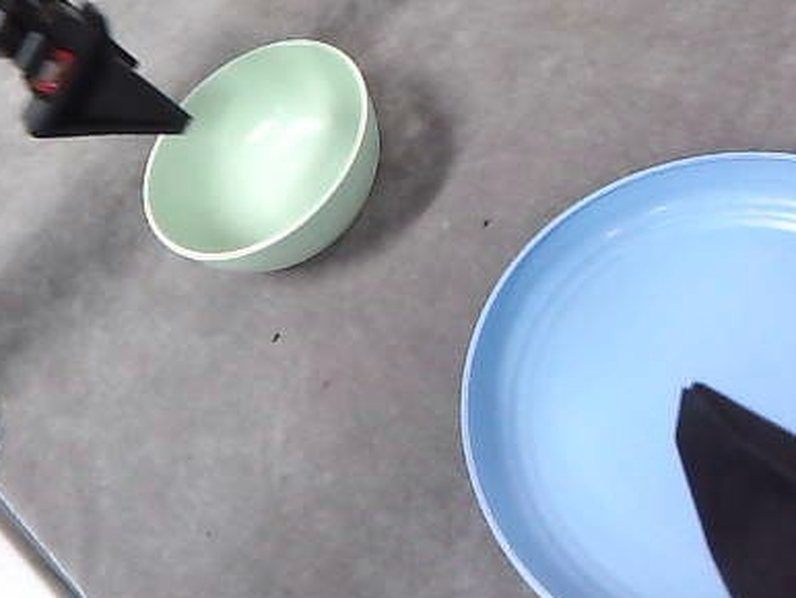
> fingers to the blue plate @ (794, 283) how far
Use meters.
0.303 m
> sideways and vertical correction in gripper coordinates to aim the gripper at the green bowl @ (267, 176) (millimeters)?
Left 40 mm, down 112 mm
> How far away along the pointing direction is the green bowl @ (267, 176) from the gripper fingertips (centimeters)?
39.8 cm
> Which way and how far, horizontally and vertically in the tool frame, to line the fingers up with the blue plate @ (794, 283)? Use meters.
Right 0.180 m, down 0.094 m
